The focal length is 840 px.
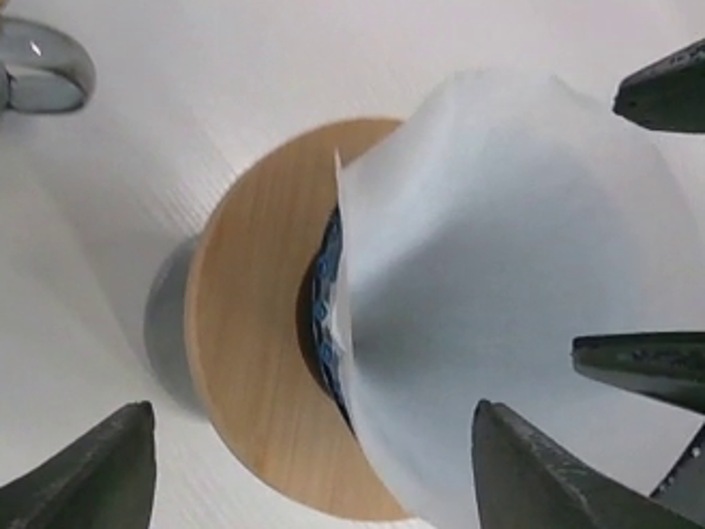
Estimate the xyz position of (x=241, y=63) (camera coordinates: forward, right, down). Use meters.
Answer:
(0.386, -0.051, -0.091)

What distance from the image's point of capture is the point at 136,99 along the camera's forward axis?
36.3 centimetres

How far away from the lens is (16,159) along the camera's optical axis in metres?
0.338

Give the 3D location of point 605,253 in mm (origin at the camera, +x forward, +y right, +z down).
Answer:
(213, 63, -2)

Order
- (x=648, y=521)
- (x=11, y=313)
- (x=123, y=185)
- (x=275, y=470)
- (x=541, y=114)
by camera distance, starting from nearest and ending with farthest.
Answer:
1. (x=648, y=521)
2. (x=541, y=114)
3. (x=275, y=470)
4. (x=11, y=313)
5. (x=123, y=185)

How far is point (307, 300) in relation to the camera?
0.783 ft

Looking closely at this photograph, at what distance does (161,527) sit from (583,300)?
22.2cm

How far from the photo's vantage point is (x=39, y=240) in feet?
1.114

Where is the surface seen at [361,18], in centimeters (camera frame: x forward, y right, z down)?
(41.7, 0.4, -11.9)

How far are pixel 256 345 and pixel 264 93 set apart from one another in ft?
0.618

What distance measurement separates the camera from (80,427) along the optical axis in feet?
1.113

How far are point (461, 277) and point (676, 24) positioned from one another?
364 mm

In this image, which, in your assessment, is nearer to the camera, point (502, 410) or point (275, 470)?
point (502, 410)

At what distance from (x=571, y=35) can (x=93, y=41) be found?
26.0 cm

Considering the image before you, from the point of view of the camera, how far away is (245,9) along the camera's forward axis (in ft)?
1.280

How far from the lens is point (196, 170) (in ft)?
1.221

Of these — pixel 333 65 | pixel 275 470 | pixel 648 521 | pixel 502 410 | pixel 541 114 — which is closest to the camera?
pixel 648 521

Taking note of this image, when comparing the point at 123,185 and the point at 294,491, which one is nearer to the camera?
the point at 294,491

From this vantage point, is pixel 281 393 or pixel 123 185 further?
pixel 123 185

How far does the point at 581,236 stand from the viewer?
21.4cm

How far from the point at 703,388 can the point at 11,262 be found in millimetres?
279

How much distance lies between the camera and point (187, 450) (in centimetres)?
35.9

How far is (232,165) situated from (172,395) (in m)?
0.106
